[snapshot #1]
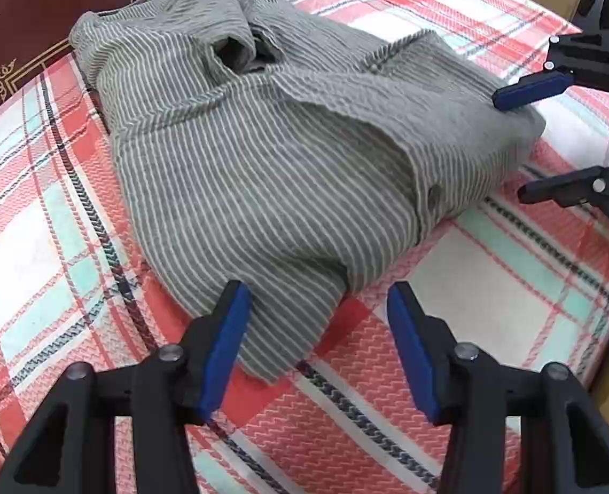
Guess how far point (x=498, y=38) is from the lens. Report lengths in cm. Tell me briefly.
About 29.4 centimetres from the camera.
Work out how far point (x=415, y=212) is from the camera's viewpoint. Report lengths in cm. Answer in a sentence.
It's 13.3 centimetres away.
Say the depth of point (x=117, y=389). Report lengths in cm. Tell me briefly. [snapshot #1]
Estimated at 6.8 centimetres.
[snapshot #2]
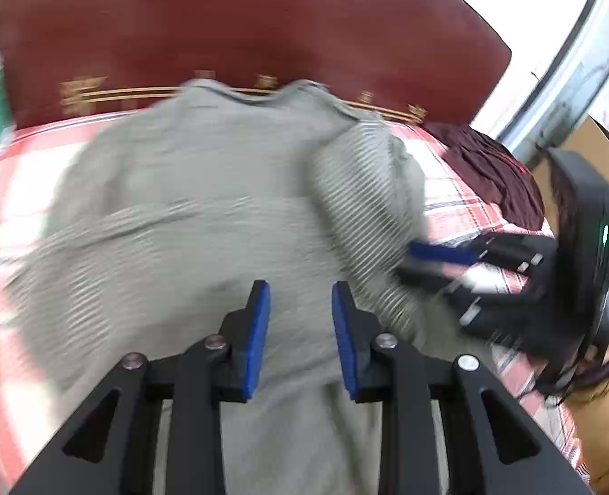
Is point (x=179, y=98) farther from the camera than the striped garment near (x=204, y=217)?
Yes.
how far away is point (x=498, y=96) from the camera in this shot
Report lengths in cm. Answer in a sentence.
The depth is 49.8 centimetres.
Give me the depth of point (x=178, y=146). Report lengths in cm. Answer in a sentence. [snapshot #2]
It's roughly 18.3 centimetres from the lens.
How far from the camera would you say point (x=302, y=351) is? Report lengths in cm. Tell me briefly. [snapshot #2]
15.6 centimetres or so.
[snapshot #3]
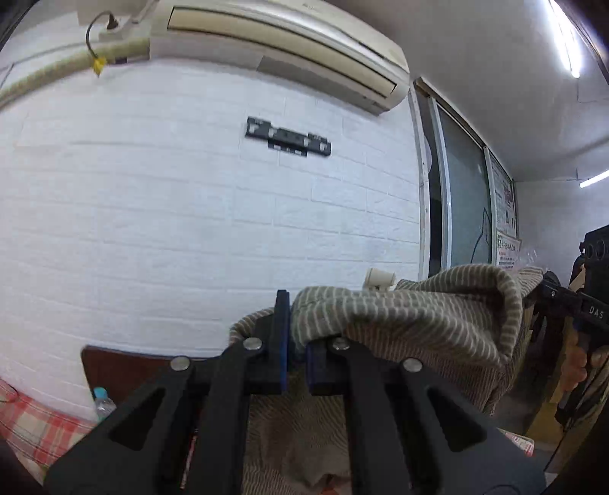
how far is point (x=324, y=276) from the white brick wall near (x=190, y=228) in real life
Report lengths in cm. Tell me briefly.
About 35.3 centimetres, straight-line.
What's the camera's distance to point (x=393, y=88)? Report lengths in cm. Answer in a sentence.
I'd say 59.9 centimetres.
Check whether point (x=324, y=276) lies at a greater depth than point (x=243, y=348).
Yes.
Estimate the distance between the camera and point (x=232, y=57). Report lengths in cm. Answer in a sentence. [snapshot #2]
Its depth is about 21.8 centimetres.
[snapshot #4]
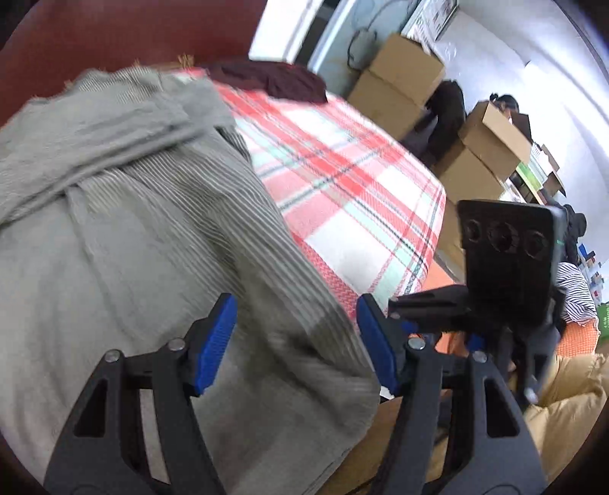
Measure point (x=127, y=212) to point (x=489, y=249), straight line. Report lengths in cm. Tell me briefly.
About 27.3 centimetres, straight-line.
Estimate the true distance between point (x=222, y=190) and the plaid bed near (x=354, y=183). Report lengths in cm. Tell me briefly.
Around 21.3 centimetres.
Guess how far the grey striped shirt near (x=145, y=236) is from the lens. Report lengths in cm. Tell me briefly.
Looks like 15.5 centimetres.
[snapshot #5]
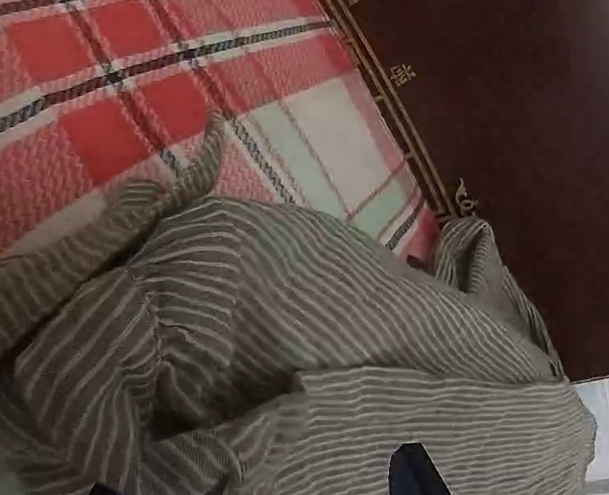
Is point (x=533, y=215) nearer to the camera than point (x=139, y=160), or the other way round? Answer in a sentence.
That's point (x=139, y=160).
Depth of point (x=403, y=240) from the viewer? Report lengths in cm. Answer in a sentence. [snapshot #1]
Its depth is about 13.2 centimetres.
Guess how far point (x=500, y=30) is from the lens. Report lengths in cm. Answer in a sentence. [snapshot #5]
The camera is 35.7 centimetres from point (x=500, y=30).
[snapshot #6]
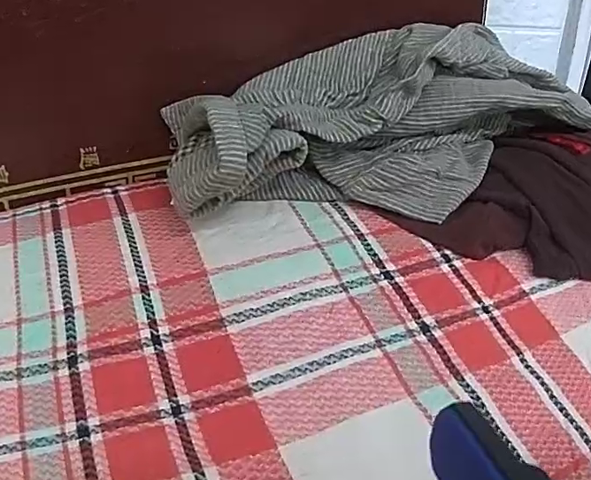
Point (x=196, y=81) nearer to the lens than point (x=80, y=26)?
No.
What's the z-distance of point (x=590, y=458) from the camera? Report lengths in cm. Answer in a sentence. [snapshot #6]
It's about 24.6 centimetres away.
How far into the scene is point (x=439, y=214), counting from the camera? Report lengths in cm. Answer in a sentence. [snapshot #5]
The camera is 45.5 centimetres from point (x=439, y=214).
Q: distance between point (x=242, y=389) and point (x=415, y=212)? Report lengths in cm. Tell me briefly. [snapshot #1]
Just about 10.6 centimetres.
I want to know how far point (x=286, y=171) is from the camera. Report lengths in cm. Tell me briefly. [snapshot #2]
Around 20.8 centimetres.
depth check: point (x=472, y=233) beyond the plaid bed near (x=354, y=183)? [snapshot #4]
No.
